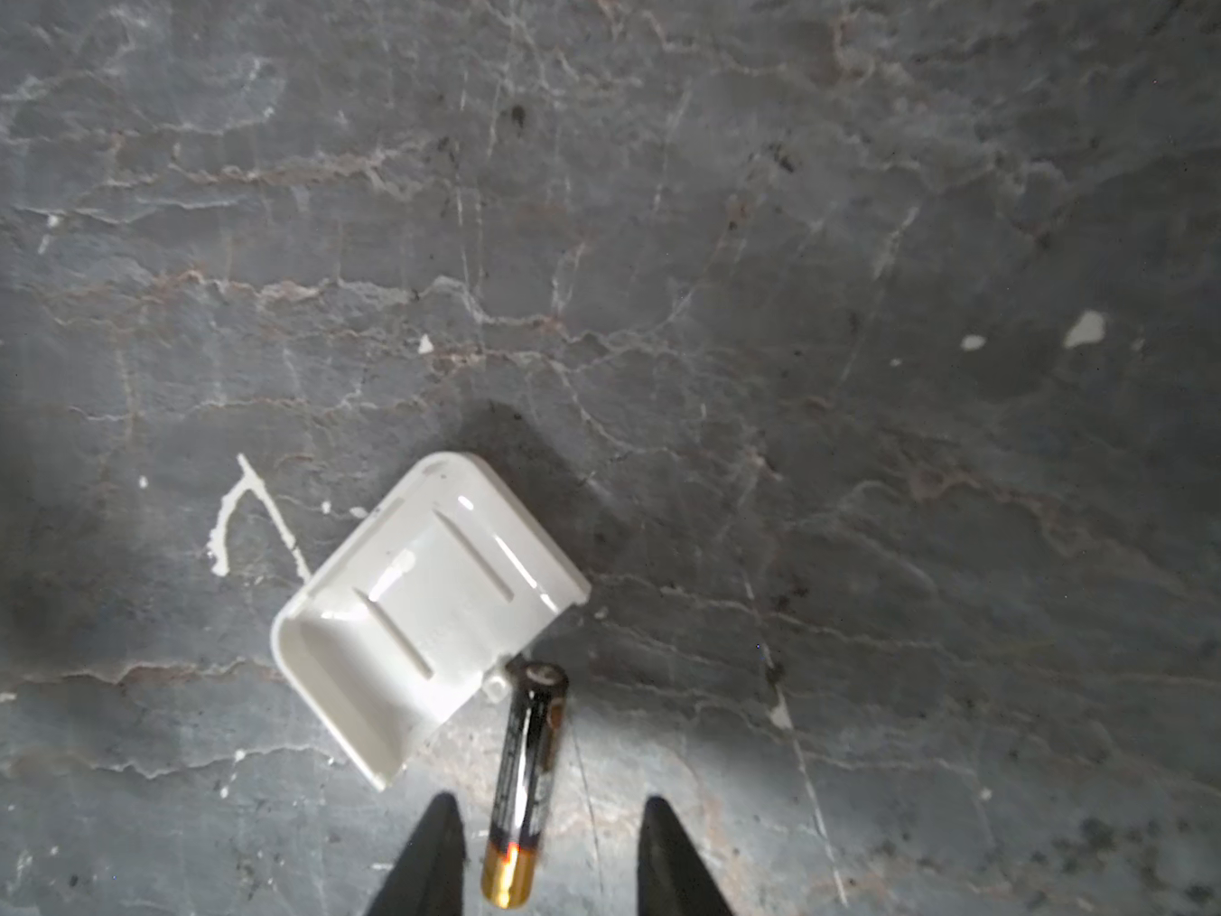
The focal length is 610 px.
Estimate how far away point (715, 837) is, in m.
0.117
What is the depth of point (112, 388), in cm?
13.2
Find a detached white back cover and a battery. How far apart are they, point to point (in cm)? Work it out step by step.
Detached white back cover: at (446, 582), depth ≈ 11.5 cm
Battery: at (543, 684), depth ≈ 11.6 cm
Gap in the image plane ≈ 2.6 cm
Depth gap = 11.6 − 11.5 = 0.1 cm
Distance = √(gap in the image plane² + depth gap²) = √(2.6² + 0.1²) = 2.6 cm
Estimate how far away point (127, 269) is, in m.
0.128
